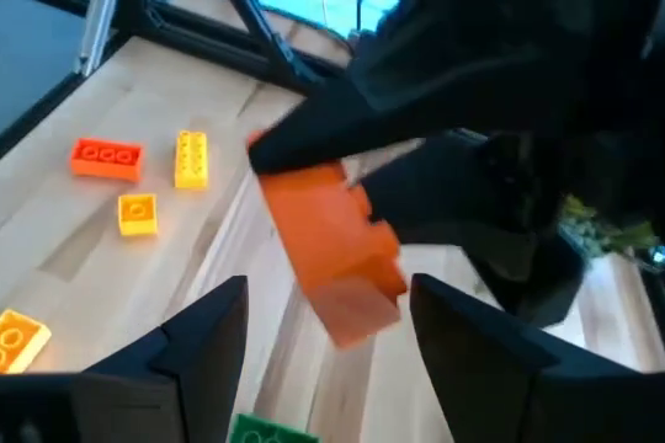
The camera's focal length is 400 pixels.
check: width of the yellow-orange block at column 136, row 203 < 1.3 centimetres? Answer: no
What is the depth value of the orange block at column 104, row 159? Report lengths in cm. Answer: about 38.9 centimetres
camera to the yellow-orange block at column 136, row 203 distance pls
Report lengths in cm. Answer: about 37.1 centimetres
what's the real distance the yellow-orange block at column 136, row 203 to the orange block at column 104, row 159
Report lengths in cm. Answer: about 6.2 centimetres
